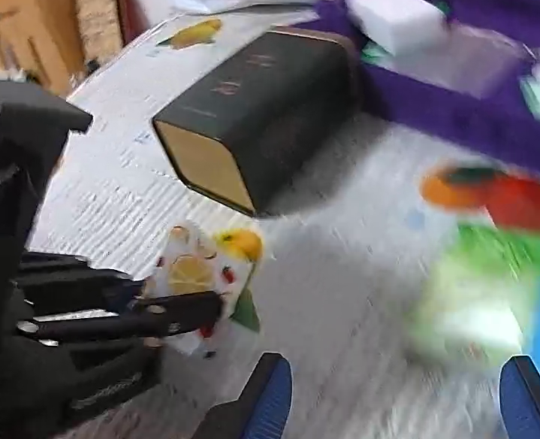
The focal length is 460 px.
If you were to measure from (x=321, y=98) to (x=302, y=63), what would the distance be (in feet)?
0.084

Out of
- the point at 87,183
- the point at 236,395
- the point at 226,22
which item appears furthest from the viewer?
the point at 226,22

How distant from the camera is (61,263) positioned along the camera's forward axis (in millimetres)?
221

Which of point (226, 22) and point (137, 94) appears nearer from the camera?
point (137, 94)

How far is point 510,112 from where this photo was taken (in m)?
0.241

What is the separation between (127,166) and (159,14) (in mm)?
607

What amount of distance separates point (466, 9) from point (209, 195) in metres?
0.310

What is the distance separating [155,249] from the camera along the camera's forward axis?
0.294 meters

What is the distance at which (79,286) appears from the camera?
21.7 cm

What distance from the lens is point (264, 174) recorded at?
275 mm

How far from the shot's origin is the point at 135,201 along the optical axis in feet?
1.097

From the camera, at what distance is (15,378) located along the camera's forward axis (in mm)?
130

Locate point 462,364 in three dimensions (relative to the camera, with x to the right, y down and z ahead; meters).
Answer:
(0.084, 0.065, 0.186)

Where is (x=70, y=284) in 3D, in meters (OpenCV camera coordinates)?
(-0.101, 0.030, 0.213)

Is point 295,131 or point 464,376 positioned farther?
point 295,131

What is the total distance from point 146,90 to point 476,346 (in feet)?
1.295

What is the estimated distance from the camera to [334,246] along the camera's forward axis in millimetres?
257

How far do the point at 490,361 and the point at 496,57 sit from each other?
0.265 metres

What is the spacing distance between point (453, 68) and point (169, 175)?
0.230 meters

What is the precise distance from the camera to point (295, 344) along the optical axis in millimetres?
223

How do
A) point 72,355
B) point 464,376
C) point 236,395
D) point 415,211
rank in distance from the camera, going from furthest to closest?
point 415,211, point 236,395, point 464,376, point 72,355

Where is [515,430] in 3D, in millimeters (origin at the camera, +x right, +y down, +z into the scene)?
(56, 50, 90)

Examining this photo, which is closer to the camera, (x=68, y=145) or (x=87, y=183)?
(x=87, y=183)
